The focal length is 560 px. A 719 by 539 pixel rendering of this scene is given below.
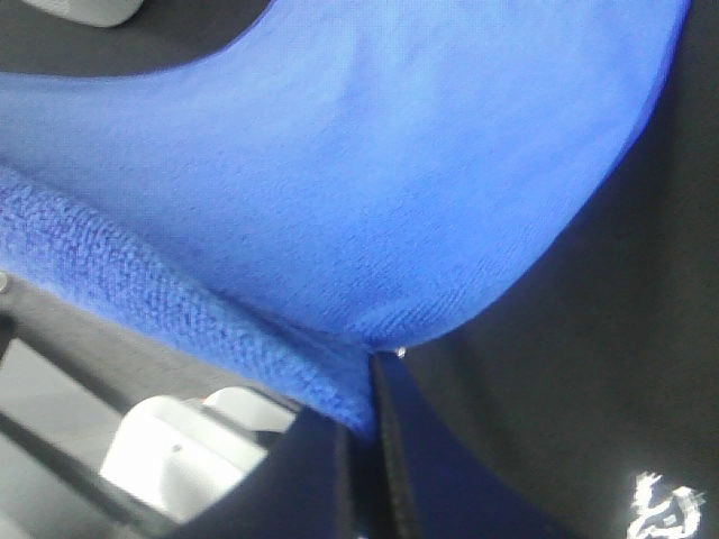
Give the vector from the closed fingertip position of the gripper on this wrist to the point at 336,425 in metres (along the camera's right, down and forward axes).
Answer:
(-0.004, -0.004, -0.033)

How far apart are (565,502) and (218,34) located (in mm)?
518

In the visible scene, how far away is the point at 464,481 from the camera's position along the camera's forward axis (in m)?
0.073

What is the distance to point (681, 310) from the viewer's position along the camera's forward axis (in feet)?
1.233

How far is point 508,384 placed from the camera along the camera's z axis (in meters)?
0.398

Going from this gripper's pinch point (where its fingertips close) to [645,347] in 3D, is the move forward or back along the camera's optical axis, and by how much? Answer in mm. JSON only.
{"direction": "forward", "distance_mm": 257}

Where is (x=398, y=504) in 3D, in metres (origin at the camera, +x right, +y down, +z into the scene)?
(0.005, 0.031, 0.068)

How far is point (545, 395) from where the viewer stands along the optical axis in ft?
1.277

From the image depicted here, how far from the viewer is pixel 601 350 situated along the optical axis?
1.263ft

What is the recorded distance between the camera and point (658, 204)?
396 millimetres

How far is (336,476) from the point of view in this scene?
0.073 meters

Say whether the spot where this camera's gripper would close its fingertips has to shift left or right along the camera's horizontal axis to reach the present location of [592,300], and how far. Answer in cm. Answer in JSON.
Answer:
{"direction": "right", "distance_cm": 16.2}

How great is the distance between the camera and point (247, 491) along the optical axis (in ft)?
0.229

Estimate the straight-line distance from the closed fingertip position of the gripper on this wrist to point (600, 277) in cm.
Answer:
32.2

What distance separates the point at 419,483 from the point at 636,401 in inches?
13.92

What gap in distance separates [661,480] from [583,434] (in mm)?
51

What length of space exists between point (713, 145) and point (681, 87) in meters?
0.050

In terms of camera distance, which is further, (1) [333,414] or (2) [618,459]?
(2) [618,459]

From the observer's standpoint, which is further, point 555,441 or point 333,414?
point 555,441

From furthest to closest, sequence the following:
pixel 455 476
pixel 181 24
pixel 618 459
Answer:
pixel 181 24
pixel 618 459
pixel 455 476

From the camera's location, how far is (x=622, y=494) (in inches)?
14.29

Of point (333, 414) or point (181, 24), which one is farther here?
point (181, 24)

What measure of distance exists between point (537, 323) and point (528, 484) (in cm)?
10.8

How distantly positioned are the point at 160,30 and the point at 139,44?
0.027 meters

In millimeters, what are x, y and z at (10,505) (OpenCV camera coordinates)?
(-328, 241, 532)

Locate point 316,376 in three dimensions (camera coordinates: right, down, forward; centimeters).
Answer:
(-0.8, 2.3, 10.0)

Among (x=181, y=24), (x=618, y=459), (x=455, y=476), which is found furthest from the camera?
(x=181, y=24)
